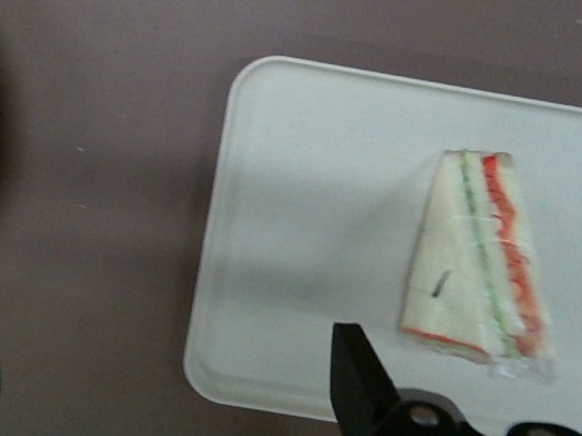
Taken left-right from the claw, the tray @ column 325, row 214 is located ten centimetres right.
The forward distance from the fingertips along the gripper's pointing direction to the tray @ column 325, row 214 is twenty-five centimetres.
